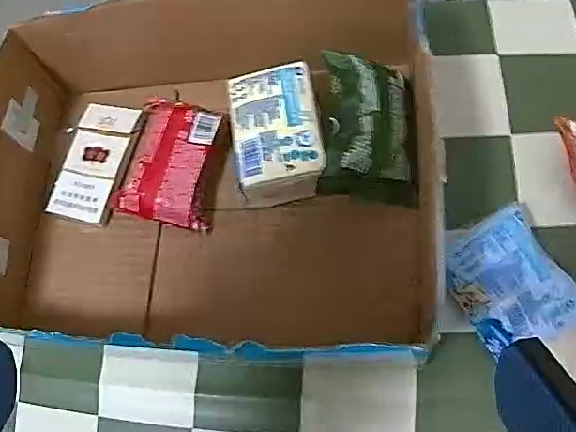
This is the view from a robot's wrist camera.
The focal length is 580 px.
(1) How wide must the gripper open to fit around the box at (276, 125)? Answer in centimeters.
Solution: I'd put it at 6.2 centimeters.
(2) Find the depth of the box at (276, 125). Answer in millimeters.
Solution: Somewhere near 407 millimeters.
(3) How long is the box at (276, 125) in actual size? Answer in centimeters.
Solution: Looks like 10.0 centimeters.
